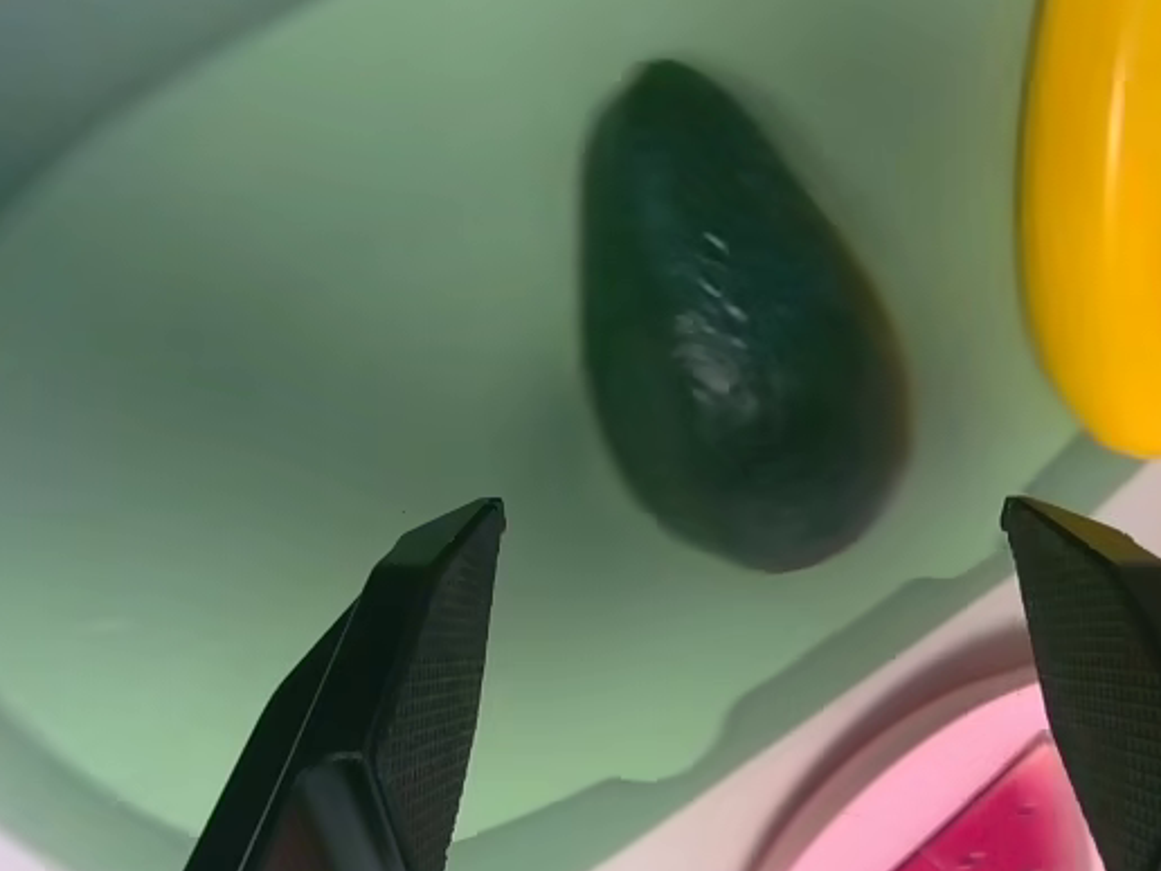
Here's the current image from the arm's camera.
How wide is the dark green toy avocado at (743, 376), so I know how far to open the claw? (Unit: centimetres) approx. 5.7 centimetres
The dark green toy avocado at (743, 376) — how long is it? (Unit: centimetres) approx. 9.5 centimetres
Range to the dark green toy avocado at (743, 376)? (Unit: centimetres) approx. 15.2 centimetres
